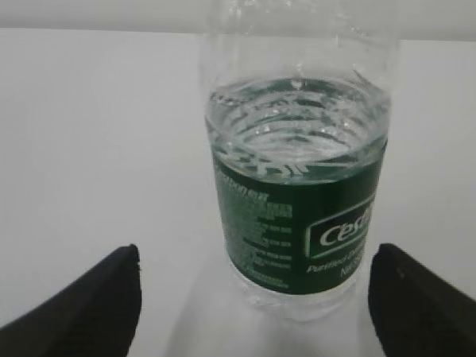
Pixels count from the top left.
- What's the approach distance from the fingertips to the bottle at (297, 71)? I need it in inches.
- 10.2 inches
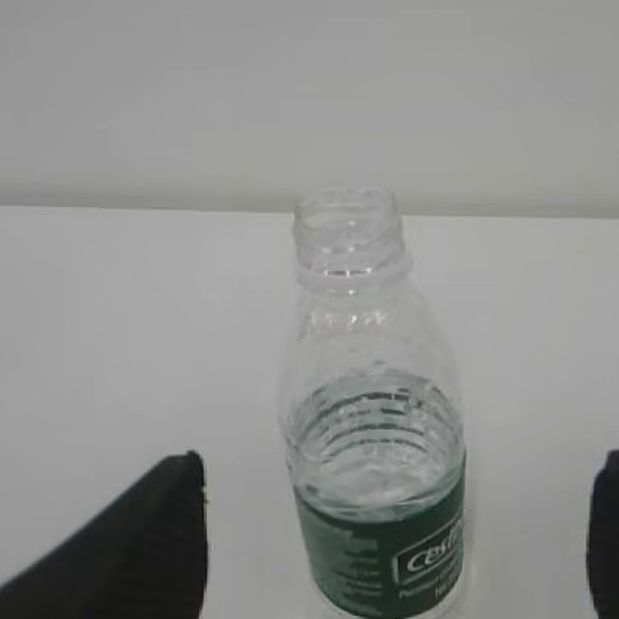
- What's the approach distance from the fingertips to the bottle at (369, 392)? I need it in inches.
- 4.2 inches
